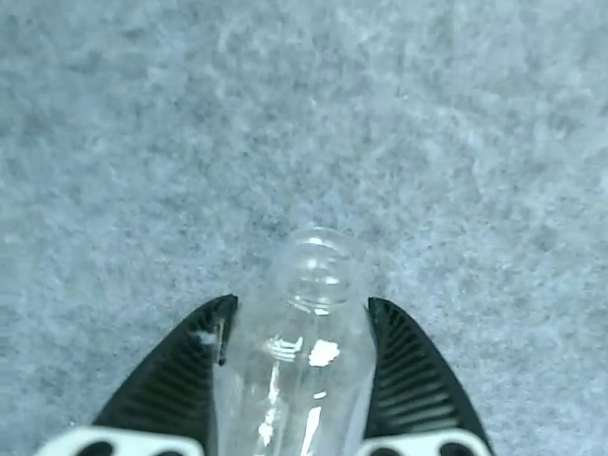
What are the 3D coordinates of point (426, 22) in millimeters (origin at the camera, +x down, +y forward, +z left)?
(-51, 106, -27)

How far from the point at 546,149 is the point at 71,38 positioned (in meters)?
0.129

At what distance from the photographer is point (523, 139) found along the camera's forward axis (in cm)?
11.7

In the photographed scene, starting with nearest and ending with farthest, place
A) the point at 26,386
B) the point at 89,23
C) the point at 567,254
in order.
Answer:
the point at 89,23
the point at 567,254
the point at 26,386

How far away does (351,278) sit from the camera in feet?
0.429

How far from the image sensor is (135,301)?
5.58 inches

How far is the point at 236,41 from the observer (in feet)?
0.356

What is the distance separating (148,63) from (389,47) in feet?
0.203

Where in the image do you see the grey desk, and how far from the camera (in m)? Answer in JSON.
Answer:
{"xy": [427, 143], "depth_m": 0.118}

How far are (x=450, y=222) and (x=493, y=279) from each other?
0.082 ft

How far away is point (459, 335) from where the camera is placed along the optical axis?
145 millimetres

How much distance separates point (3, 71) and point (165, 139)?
0.045 m

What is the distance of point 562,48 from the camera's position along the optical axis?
10.8cm

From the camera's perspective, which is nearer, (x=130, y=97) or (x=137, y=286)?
(x=130, y=97)

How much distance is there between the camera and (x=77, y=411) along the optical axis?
16.3cm

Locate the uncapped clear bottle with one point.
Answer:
(308, 371)

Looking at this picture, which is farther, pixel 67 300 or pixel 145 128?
pixel 67 300

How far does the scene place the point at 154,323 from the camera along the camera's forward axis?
0.477ft

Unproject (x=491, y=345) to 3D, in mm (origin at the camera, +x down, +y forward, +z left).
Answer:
(40, 146, -60)
